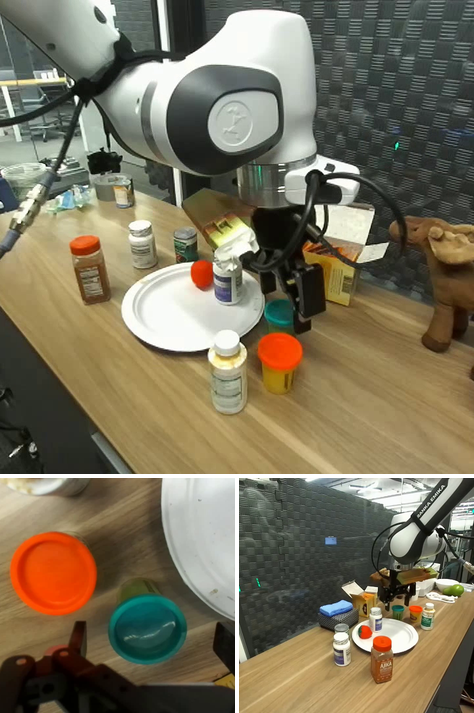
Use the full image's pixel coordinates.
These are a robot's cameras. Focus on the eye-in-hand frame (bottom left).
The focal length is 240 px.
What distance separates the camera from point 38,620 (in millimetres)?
213

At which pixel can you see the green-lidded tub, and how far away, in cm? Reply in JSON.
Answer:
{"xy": [148, 628], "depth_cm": 16.0}

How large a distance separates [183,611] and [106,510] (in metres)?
0.107

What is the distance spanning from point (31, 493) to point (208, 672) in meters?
0.220

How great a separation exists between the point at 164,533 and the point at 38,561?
0.097 m

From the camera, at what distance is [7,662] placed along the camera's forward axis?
10.4cm

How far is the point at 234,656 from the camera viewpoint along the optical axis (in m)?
0.138

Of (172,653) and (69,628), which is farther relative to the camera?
(69,628)

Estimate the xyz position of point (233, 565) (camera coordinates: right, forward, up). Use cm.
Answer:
(9.1, 19.2, 2.3)

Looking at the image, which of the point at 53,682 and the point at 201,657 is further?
the point at 201,657

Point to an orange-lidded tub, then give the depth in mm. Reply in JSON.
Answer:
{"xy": [53, 573], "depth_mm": 143}

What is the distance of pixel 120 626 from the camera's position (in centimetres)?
15.9

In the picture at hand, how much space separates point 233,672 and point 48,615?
0.488 ft

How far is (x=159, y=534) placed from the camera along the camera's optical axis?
0.185 metres

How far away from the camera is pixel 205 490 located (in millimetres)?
171

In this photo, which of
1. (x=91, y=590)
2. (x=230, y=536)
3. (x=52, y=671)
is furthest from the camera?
(x=230, y=536)

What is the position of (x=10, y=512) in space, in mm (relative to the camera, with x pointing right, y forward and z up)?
(-80, 177, 62)

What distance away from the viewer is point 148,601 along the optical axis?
0.481ft

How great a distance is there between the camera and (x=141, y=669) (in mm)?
236
